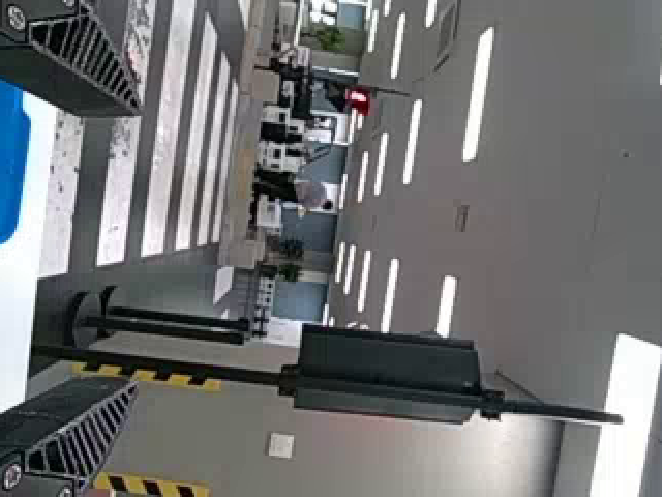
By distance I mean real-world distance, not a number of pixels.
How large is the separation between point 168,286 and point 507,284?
2.750 metres

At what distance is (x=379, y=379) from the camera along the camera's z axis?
5.543 feet

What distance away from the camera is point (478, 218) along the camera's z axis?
393.0 centimetres

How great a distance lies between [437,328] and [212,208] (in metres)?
2.876

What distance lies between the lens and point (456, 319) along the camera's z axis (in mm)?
4161

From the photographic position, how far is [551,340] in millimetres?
2710

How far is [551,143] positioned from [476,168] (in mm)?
1157

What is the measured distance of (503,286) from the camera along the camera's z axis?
3357 mm

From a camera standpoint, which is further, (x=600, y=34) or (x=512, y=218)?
(x=512, y=218)

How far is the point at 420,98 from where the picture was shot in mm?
6349

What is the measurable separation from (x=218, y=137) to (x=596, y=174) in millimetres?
3772

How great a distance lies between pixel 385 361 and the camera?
1.721 meters

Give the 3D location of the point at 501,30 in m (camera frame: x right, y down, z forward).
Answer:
(1.471, -1.893, 3.927)

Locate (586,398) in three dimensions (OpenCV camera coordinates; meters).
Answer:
(1.295, 0.764, 2.343)

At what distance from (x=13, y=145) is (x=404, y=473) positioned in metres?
2.443

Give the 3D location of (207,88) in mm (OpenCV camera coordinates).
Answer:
(-1192, -1554, 4250)

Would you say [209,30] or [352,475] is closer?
[352,475]

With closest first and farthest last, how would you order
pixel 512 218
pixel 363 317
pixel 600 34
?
pixel 600 34, pixel 512 218, pixel 363 317

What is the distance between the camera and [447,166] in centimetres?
487.3

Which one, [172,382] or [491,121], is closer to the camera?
[172,382]

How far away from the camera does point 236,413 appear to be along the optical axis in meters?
2.305

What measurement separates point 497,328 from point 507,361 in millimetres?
275

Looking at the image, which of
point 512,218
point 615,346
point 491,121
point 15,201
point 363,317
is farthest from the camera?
point 363,317
